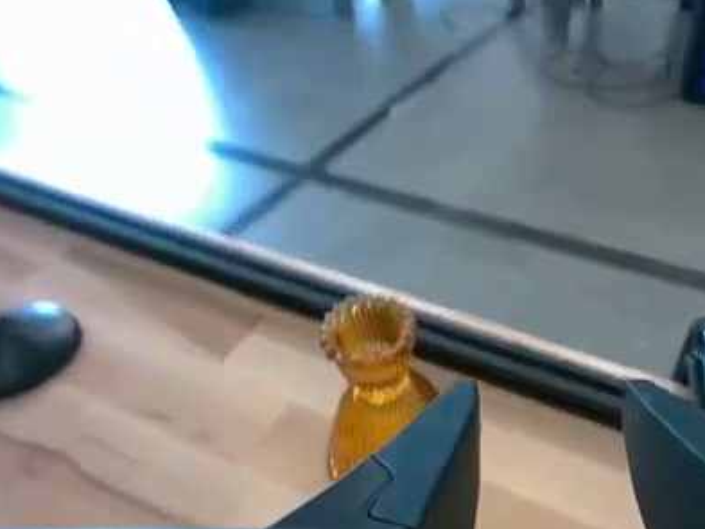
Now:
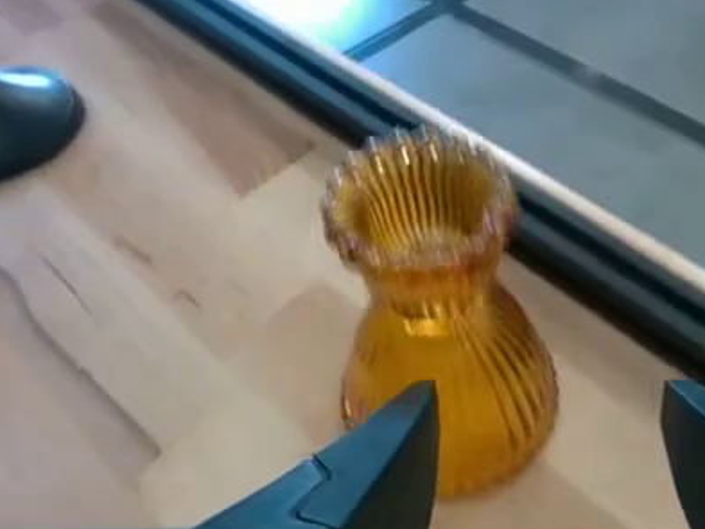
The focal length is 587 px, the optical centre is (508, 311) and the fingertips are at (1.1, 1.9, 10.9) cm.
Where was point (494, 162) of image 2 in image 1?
[400, 303]
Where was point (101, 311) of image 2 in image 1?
[142, 459]
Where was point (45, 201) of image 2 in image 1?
[72, 397]
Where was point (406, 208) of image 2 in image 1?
[358, 334]
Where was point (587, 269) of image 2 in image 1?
[468, 355]
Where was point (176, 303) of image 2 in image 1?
[196, 441]
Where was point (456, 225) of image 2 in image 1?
[385, 339]
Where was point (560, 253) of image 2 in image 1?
[450, 349]
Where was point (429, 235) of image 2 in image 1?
[372, 346]
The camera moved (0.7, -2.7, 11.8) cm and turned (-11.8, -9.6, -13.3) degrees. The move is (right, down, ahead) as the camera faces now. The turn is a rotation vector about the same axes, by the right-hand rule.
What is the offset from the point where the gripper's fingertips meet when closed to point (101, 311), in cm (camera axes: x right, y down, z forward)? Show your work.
Match in image 1: (142, 459)
Lens distortion: small
Corrected for the turn = (142, 459) rotated by (11.8, 9.6, 13.3) degrees = (263, 261)
Parallax in x = 263 - 101 = 162 px
Pixels from centre = 263 - 508 = -245 px
Depth = (focal length * move right - pixels from centre * move ahead) / parallax = (587 * 0.7 - (-245) * 11.8) / 162 = (410.9 - (-2891)) / 162 = 3301.9 / 162 = 20.4 cm
Right of the camera ≈ -14.3 cm
Down from the camera ≈ 0.0 cm
From the fingertips = (right, down, depth) - fingertips = (-14.3, 0.0, 20.4) - (1.1, 1.9, 10.9) = (-15.4, -1.9, 9.5) cm
Between the fingers? no
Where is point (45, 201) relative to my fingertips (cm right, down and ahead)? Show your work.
Match in image 1: (72, 397)
Lens distortion: small
Corrected for the turn = (72, 397) rotated by (11.8, 9.6, 13.3) degrees = (212, 191)
Parallax in x = 212 - 45 = 167 px
Pixels from centre = 212 - 508 = -296 px
Depth = (focal length * move right - pixels from centre * move ahead) / parallax = (587 * 0.7 - (-296) * 11.8) / 167 = (410.9 - (-3492.8)) / 167 = 3903.7 / 167 = 23.4 cm
Right of the camera ≈ -18.7 cm
Down from the camera ≈ -4.4 cm
From the fingertips = (right, down, depth) - fingertips = (-18.7, -4.4, 23.4) - (1.1, 1.9, 10.9) = (-19.8, -6.3, 12.5) cm
Between the fingers? no
